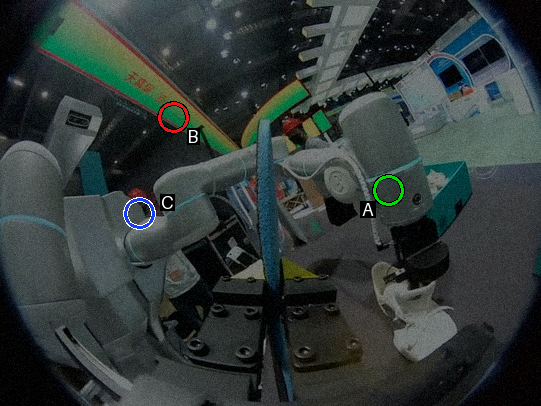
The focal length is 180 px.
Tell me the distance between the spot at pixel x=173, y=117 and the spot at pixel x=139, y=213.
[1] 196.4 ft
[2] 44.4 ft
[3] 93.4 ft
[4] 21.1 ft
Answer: [4] 21.1 ft
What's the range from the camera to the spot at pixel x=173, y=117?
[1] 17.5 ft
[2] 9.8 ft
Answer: [1] 17.5 ft
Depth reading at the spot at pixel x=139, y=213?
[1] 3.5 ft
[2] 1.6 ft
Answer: [2] 1.6 ft
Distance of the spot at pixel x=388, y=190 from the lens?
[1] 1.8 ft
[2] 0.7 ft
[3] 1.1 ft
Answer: [2] 0.7 ft
